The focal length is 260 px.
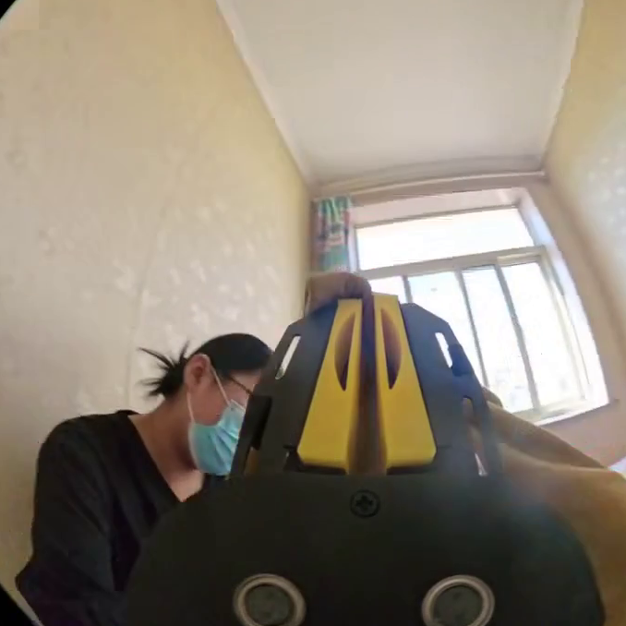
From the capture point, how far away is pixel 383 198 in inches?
89.21

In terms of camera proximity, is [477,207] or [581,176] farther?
[477,207]

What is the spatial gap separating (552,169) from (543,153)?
224 millimetres

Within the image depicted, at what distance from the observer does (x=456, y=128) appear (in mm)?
1650

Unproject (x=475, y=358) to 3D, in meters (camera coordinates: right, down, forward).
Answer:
(1.275, 0.377, 1.759)

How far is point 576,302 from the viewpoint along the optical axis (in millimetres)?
1382

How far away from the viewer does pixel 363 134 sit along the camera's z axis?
187.3 cm

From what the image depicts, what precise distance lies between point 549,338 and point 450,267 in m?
1.113

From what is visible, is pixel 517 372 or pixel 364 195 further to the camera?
pixel 364 195

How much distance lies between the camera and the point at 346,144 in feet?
6.520

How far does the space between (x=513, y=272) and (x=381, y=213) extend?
1427 millimetres

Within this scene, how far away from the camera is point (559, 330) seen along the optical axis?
5.050 ft

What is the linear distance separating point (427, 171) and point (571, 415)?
2.468 meters

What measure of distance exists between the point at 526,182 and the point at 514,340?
160.5 centimetres

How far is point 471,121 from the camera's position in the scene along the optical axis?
1.547m

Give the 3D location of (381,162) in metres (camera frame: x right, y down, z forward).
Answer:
(0.601, -1.427, 2.130)

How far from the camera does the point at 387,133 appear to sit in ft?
6.029

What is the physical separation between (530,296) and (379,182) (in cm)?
179.1

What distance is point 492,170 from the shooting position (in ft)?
6.183

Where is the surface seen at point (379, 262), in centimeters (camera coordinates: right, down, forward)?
(62.2, -48.3, 238.0)

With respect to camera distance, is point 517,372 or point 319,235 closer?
point 517,372
